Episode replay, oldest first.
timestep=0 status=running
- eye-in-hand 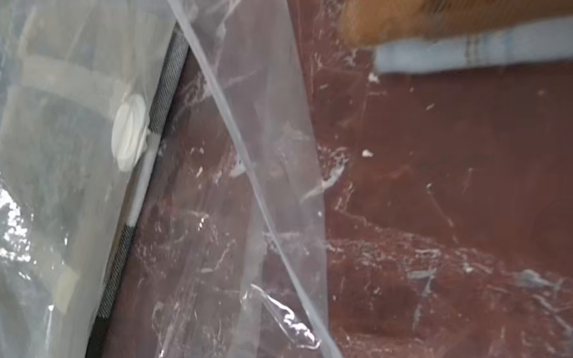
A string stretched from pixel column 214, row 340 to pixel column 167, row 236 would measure 8.1 cm.
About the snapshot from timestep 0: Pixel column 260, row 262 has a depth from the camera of 29.0 cm.
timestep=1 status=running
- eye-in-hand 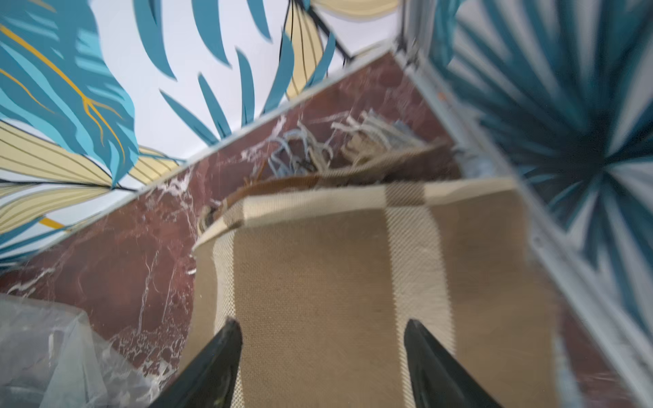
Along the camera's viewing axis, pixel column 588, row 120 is 18.4 cm out.
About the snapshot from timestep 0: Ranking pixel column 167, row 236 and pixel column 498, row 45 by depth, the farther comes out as pixel column 167, row 236.
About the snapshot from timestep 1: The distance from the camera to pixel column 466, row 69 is 29.6 cm.
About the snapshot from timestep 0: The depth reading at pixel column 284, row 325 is 27.7 cm.
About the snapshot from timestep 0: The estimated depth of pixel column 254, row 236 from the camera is 29.6 cm.
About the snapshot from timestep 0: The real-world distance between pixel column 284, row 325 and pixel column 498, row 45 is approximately 17.4 cm.
